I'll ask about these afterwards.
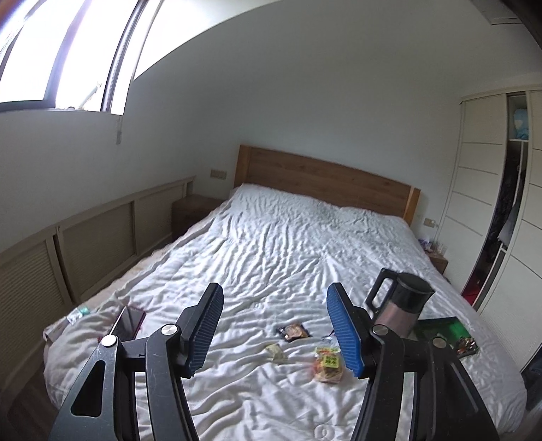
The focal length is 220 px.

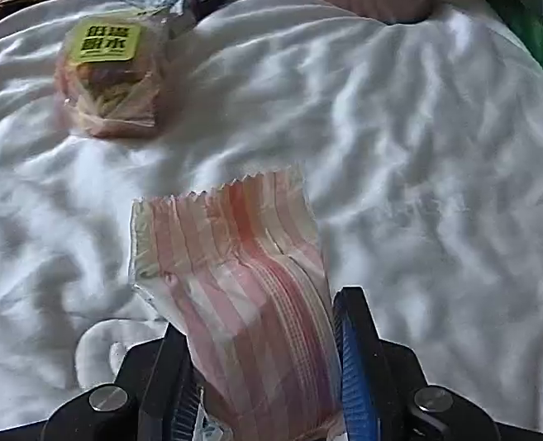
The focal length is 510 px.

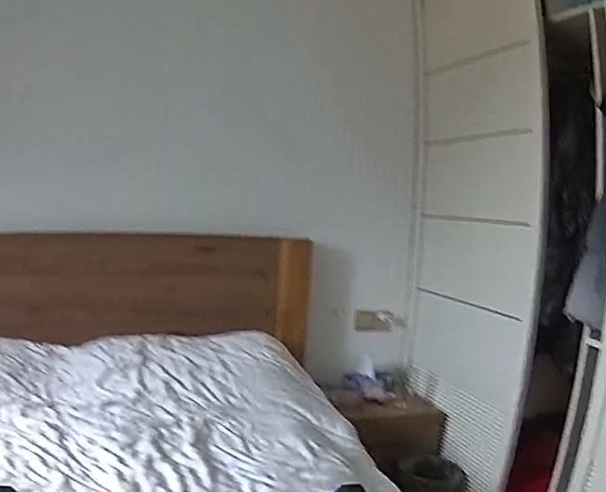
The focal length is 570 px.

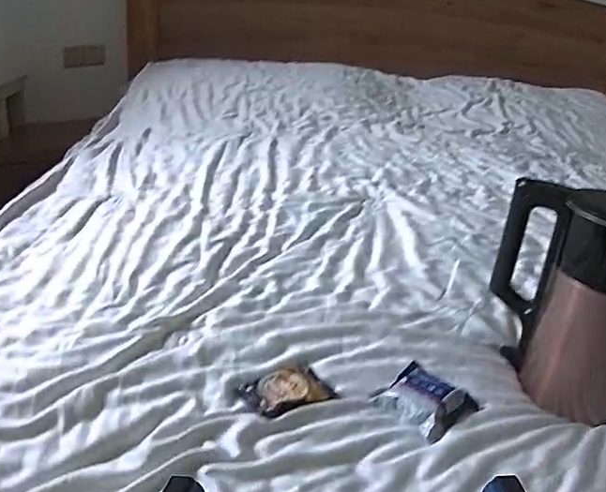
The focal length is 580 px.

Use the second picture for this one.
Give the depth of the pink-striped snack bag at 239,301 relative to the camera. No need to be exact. approx. 0.1 meters
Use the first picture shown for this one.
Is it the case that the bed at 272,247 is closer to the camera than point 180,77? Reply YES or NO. YES
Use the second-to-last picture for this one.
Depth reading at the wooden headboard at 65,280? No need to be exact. approx. 1.8 meters
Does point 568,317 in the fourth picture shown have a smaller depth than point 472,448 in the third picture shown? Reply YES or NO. YES
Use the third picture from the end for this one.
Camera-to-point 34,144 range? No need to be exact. approx. 0.3 meters
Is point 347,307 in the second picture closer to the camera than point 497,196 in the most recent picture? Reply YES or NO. YES
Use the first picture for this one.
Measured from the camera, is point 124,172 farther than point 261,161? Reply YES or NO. NO
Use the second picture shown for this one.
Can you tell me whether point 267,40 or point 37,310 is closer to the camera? point 37,310
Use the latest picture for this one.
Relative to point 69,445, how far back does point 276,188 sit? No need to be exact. approx. 0.6 meters
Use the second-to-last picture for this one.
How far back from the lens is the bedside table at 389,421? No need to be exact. approx. 1.9 meters
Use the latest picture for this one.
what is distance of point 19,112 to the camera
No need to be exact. approx. 2.0 meters
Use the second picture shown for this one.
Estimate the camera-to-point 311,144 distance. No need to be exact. approx. 0.3 meters
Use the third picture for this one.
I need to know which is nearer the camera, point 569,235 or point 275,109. point 569,235
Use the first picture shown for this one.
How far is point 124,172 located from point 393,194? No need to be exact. approx. 2.2 meters
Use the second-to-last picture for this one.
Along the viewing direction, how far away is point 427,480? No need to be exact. approx. 1.8 meters
